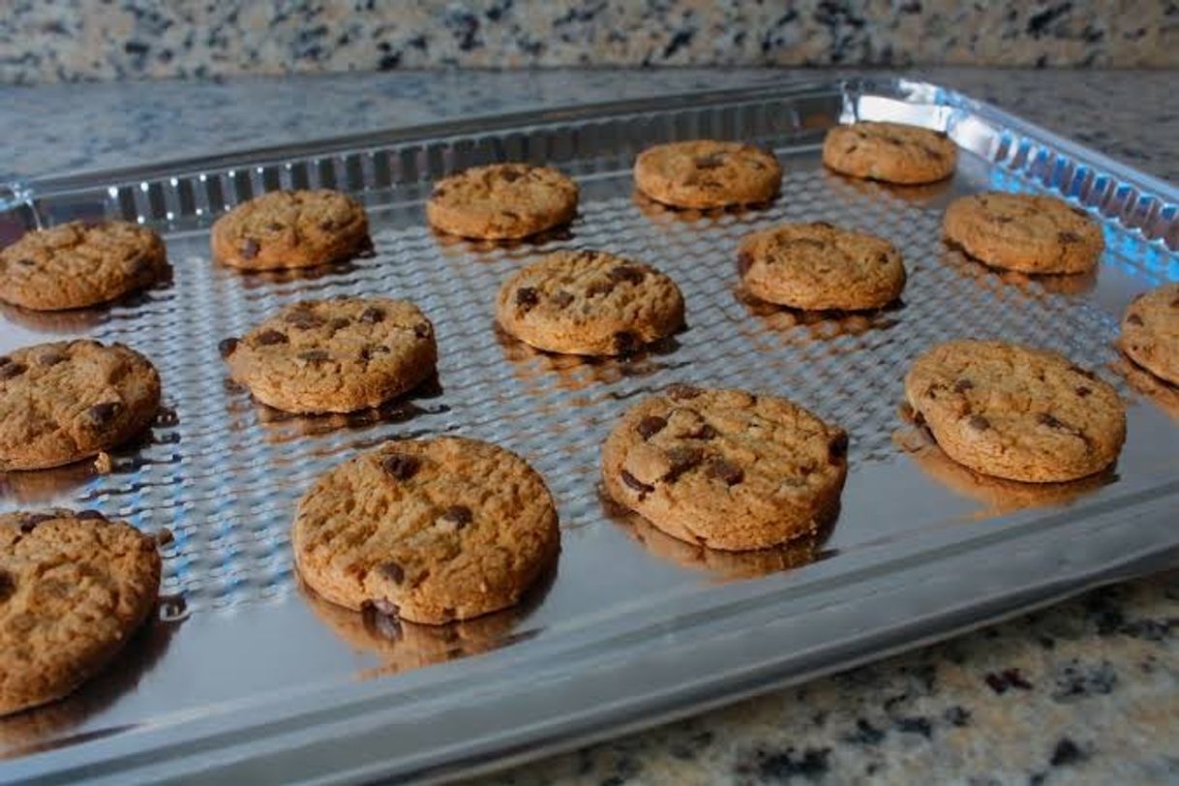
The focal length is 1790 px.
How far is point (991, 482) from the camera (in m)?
0.429
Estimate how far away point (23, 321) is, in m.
0.508
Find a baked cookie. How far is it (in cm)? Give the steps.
Location: (426, 529)
Endpoints: (291, 538), (556, 520)
Apparent size = √((556 − 291)² + (538 − 520)²) = 266 px
Actual size ≈ 5.9 cm
Distance from the camera = focal length × actual size ÷ apparent size = 1790 × 5.9 ÷ 266 = 39.7 cm
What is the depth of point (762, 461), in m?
0.422
